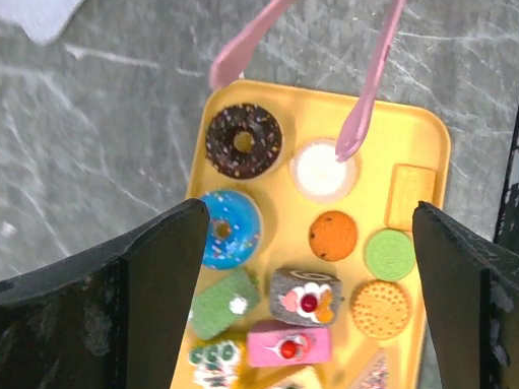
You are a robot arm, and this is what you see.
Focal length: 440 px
Sorting the image centre and the green swirl biscuit by x descending, which comes first, the centre or the object? -> The object
If the gripper were lined up over the blue donut but meant to reach the green swirl biscuit, which way should it shift in the image, right or left? -> Right
If someone wants to set a spoon beside the blue donut on the same side as the gripper, which side, left or right, in the camera's view should they use? -> Right
